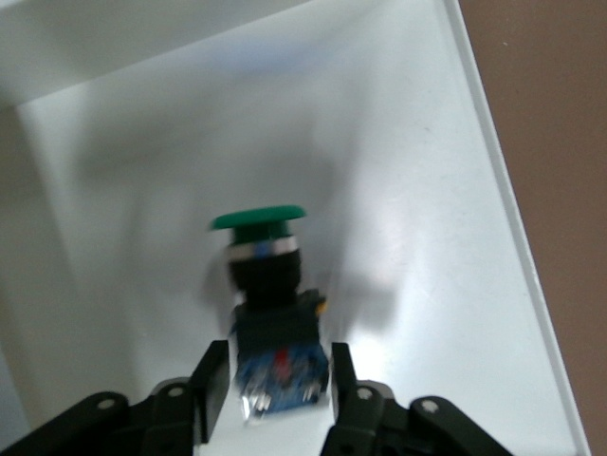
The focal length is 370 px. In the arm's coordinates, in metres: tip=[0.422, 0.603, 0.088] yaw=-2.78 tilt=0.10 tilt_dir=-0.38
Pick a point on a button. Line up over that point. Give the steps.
Button: pixel (267, 286)
Going straight down, the gripper lands at: (281, 363)
Error right in the image: about -0.003 m
Error up in the image: about 0.037 m
Image right, in the arm's axes = (cos(yaw), sin(yaw)) = (cos(-2.78), sin(-2.78)) = (-0.935, -0.354)
Image up, in the arm's axes = (-sin(yaw), cos(yaw)) = (0.354, -0.935)
Move = error right * image right + error up * image up = -0.003 * (-0.935, -0.354) + 0.037 * (0.354, -0.935) = (0.016, -0.034) m
Goal = tip + move = (0.422, 0.603) + (0.016, -0.034) = (0.438, 0.569) m
Distance to move = sqrt(0.016^2 + (-0.034)^2) = 0.038 m
Lined up before moving (within 0.02 m)? 0.038 >= 0.02, so no
